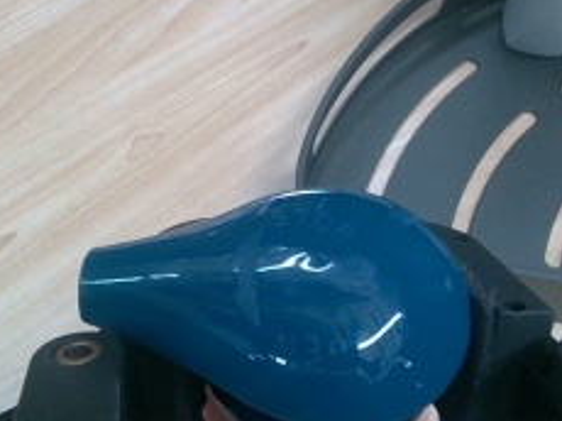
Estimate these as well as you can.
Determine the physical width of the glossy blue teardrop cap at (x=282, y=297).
approx. 4.8 cm
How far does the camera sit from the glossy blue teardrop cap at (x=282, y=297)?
approx. 7.4 cm
